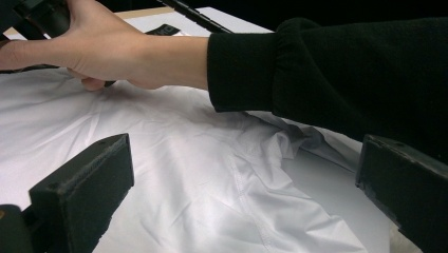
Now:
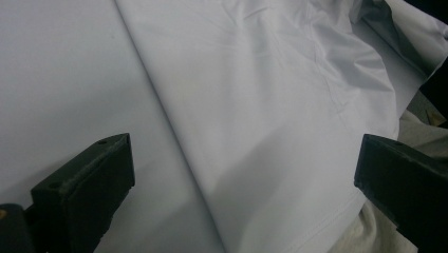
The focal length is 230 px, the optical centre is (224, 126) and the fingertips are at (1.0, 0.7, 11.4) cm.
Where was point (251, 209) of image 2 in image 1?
out of view
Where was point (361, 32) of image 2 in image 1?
[304, 159]
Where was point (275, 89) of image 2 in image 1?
out of view
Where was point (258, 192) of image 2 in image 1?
out of view
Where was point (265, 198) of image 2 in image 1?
out of view
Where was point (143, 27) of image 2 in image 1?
out of view
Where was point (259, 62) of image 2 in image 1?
out of view
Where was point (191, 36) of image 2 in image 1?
out of view
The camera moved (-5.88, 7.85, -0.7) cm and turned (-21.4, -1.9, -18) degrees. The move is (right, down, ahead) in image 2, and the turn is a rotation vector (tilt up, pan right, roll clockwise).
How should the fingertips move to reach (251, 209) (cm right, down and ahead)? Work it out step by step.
Same point in image 1: out of view, so can't triangulate
Depth ≈ 11.9 cm
Right of the camera = (x - centre x) × depth / focal length = (251 - 224) × 11.9 / 230 = 1.4 cm
Down from the camera = (y - centre y) × depth / focal length = (209 - 126) × 11.9 / 230 = 4.3 cm
From the fingertips = (right, down, depth) - fingertips = (1.4, 4.3, 11.9) - (1.0, 0.7, 11.4) = (0.4, 3.6, 0.5) cm
Would closing now pinch that exact spot? no
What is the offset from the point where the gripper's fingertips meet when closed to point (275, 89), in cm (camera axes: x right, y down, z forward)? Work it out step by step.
Same point in image 1: out of view, so can't triangulate
Depth ≈ 16.0 cm
Right of the camera = (x - centre x) × depth / focal length = (275 - 224) × 16.0 / 230 = 3.5 cm
Down from the camera = (y - centre y) × depth / focal length = (89 - 126) × 16.0 / 230 = -2.6 cm
From the fingertips = (right, down, depth) - fingertips = (3.5, -2.6, 16.0) - (1.0, 0.7, 11.4) = (2.5, -3.3, 4.6) cm
Would closing now pinch that exact spot? no
